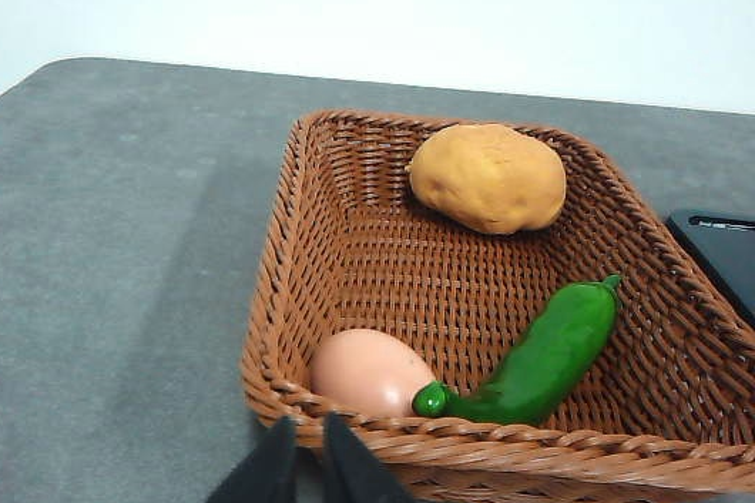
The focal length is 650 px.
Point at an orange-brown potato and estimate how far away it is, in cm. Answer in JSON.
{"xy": [487, 177], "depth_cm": 37.2}
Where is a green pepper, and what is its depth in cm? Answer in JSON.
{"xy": [542, 354], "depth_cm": 27.4}
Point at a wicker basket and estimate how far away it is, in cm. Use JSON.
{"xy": [299, 221], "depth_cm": 30.9}
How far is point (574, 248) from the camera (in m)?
0.374
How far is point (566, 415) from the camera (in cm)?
28.5
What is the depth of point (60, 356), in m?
0.305
